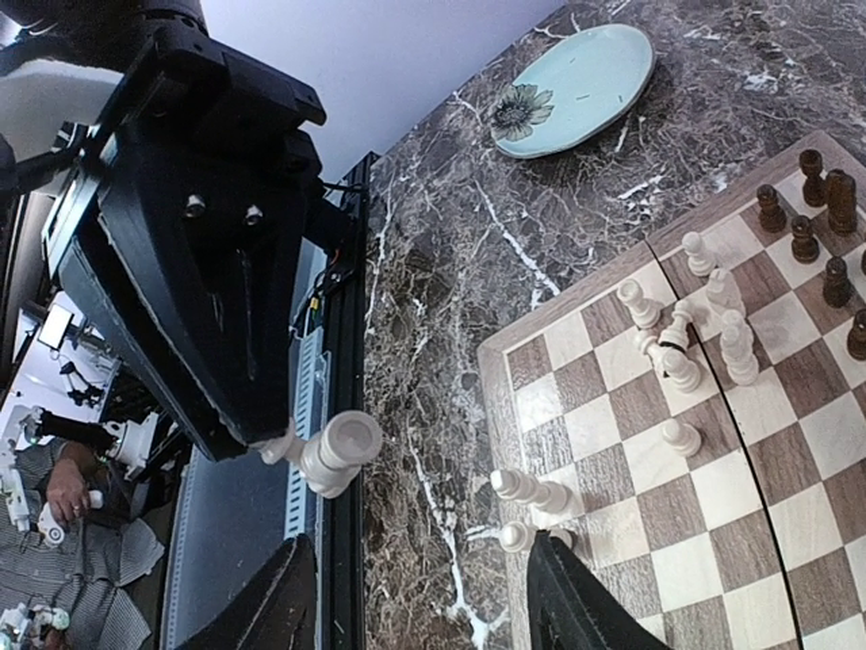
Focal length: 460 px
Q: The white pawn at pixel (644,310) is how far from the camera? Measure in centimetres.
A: about 23.4 cm
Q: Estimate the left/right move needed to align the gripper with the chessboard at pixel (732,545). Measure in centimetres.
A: right 13.7 cm
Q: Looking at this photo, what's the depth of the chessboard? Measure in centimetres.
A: about 15.6 cm
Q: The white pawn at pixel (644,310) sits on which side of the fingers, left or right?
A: right
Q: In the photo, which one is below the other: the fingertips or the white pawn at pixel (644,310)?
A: the fingertips
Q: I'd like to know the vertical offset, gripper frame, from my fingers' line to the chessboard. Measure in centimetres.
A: down 6.7 cm
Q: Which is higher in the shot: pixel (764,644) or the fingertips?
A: the fingertips
